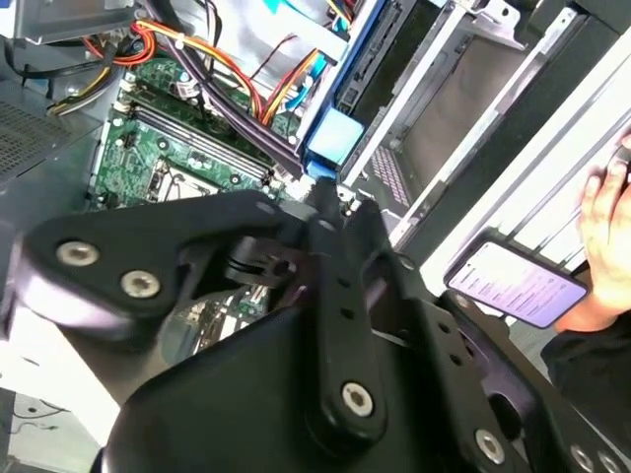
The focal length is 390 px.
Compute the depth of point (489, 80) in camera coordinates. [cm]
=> That's 24.8 cm.
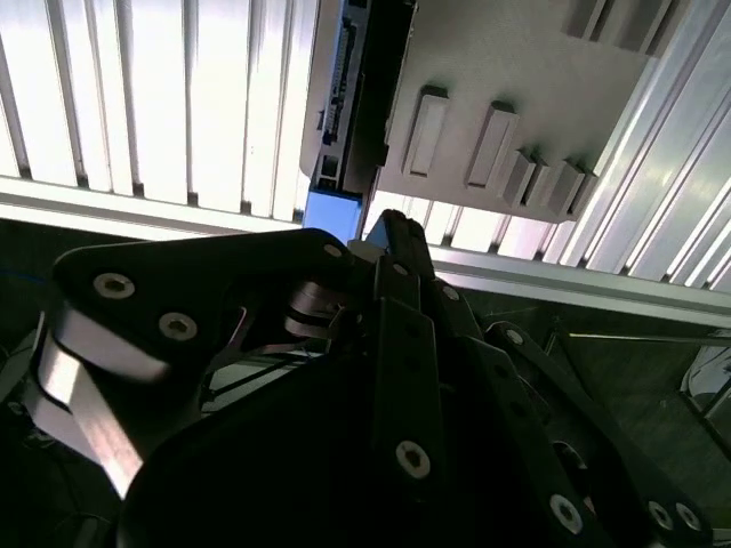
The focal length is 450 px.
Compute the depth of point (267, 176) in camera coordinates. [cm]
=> That's 33.0 cm.
